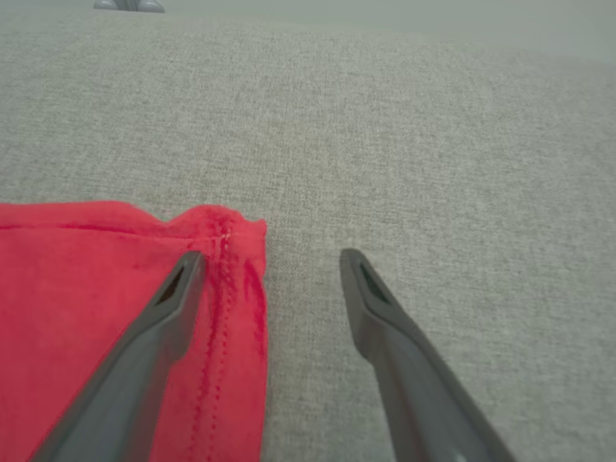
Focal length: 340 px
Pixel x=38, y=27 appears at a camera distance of 182 millimeters.
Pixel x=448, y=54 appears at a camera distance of 220 millimeters.
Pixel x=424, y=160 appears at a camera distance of 157 millimeters.
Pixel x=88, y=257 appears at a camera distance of 102 millimeters.
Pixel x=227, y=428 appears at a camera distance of 86 millimeters.
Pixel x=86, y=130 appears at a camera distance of 135 millimeters.
